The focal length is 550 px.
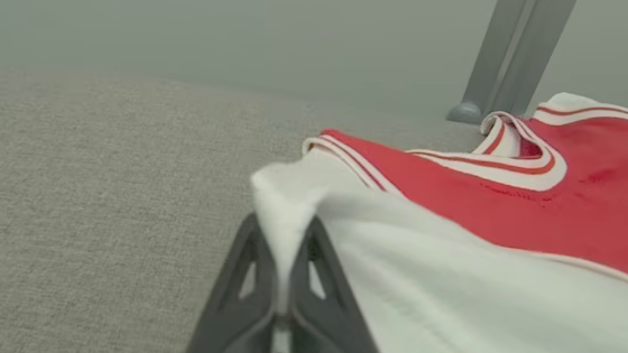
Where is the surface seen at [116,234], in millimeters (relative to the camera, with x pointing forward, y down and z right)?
(232, 25, -86)

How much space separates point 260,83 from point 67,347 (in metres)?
0.544

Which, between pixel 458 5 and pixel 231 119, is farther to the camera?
pixel 458 5

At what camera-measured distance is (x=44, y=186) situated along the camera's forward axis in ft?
0.828

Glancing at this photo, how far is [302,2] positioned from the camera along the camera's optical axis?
2.098 feet

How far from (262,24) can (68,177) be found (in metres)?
0.437

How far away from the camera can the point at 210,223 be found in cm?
24.6

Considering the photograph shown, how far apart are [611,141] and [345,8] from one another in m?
0.361

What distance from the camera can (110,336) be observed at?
0.190 meters

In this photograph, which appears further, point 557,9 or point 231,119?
point 557,9

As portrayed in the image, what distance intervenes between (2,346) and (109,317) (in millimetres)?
38

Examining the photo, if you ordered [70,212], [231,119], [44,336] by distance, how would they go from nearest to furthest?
[44,336], [70,212], [231,119]

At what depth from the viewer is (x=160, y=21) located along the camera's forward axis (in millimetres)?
656

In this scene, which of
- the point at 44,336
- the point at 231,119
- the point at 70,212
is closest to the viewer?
the point at 44,336

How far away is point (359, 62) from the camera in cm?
67.7

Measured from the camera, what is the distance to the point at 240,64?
26.91 inches

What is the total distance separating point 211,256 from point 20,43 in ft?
1.951

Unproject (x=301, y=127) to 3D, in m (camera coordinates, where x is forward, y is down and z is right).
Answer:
(0.338, -0.030, -0.008)

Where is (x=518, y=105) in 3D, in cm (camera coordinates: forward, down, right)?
(69.7, -8.6, 24.8)

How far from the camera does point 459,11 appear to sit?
2.097ft

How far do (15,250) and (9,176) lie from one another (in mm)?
56

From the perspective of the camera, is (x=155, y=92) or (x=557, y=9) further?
(x=557, y=9)

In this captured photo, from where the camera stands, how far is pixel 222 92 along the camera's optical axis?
1.212 ft
